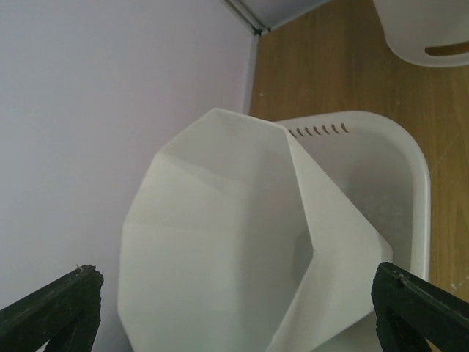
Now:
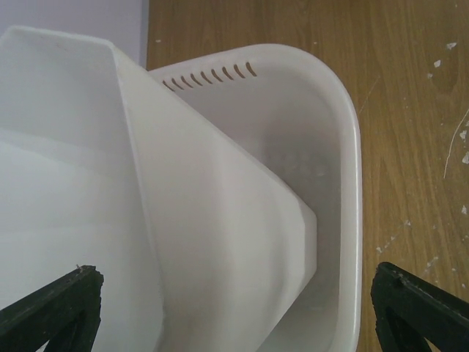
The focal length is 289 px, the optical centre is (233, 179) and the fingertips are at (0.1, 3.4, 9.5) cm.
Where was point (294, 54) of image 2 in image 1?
[379, 120]
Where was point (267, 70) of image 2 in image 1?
[357, 130]
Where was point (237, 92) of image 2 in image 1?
[331, 143]
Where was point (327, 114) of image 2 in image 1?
[404, 165]
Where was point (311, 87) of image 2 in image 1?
[392, 145]
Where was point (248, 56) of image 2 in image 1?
[343, 119]
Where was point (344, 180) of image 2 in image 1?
[415, 215]
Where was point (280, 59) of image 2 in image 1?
[368, 122]
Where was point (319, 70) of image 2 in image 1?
[399, 133]
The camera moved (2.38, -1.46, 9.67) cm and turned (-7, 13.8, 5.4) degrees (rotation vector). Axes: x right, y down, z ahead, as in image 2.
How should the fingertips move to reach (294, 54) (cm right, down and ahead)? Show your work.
In image 1: (379, 120)
Lens distortion: small
With the camera's turn undone = (379, 120) rotated by (7, -13.8, -5.4) degrees = (296, 79)
Parallax in y = 79 - 54 = 25 px
Pixels from centre = 79 - 179 = -100 px
Depth = (focal length * move down - pixels from centre * move ahead) / parallax = (289 * (-1.46) - (-100) * 9.67) / 25 = (-421.94 - (-967)) / 25 = 545.06 / 25 = 21.8 cm
Right of the camera = (x - centre x) * depth / focal length = (294 - 233) * 21.8 / 289 = 4.6 cm
Down from the camera = (y - centre y) * depth / focal length = (54 - 179) * 21.8 / 289 = -9.4 cm
Offset = (right, down, depth) - fingertips = (4.6, -9.4, 21.8) - (0.1, 3.4, 9.5) = (4.5, -12.8, 12.3) cm
Is that point where the fingertips would close? no
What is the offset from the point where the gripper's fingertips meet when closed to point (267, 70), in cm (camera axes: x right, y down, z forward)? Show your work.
In image 1: (357, 130)
Lens distortion: small
With the camera's turn undone = (357, 130) rotated by (7, -13.8, -5.4) degrees = (277, 89)
Parallax in y = 89 - 70 = 19 px
Pixels from centre = 89 - 179 = -90 px
Depth = (focal length * move down - pixels from centre * move ahead) / parallax = (289 * (-1.46) - (-90) * 9.67) / 19 = (-421.94 - (-870.3)) / 19 = 448.36 / 19 = 23.6 cm
Right of the camera = (x - centre x) * depth / focal length = (267 - 233) * 23.6 / 289 = 2.8 cm
Down from the camera = (y - centre y) * depth / focal length = (70 - 179) * 23.6 / 289 = -8.9 cm
Offset = (right, down, depth) - fingertips = (2.8, -8.9, 23.6) - (0.1, 3.4, 9.5) = (2.7, -12.3, 14.1) cm
Is that point where the fingertips would close? no
